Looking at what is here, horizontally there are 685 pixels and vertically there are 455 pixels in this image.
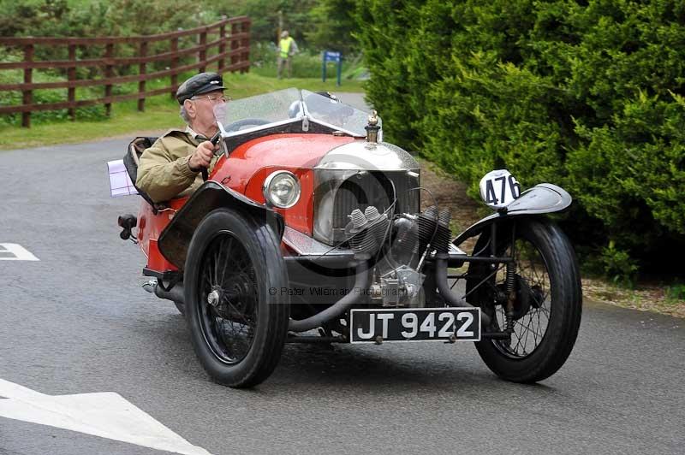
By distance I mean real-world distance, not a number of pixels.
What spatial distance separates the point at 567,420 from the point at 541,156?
7.44m

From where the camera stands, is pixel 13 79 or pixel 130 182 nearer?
pixel 130 182

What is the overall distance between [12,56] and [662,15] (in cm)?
2838

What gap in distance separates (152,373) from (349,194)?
1474mm

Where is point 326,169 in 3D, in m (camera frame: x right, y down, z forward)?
(-0.09, -0.32, 11.94)

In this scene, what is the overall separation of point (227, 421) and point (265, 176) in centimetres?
231

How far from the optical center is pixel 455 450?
31.8ft

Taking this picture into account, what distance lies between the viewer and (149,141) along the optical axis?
48.9 ft

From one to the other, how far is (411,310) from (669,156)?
5.04 m

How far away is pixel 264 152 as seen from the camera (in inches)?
494

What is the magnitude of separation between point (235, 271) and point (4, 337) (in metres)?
2.08

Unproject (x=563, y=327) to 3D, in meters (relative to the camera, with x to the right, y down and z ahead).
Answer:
(1.17, 0.53, 11.43)

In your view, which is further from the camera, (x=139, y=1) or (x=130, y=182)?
(x=139, y=1)

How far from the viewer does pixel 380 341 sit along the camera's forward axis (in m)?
11.2

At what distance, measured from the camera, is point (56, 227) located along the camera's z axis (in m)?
21.2

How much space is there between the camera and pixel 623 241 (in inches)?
694

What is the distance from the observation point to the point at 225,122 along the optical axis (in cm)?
1329

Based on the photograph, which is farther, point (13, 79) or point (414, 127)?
point (13, 79)

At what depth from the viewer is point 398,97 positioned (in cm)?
2555

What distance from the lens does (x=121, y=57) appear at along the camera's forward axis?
45.1 metres

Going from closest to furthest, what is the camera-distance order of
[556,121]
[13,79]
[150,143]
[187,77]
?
[150,143]
[556,121]
[13,79]
[187,77]

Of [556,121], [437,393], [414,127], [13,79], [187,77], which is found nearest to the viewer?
[437,393]

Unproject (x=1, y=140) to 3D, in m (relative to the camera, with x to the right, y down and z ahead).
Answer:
(-5.51, -1.40, 34.95)
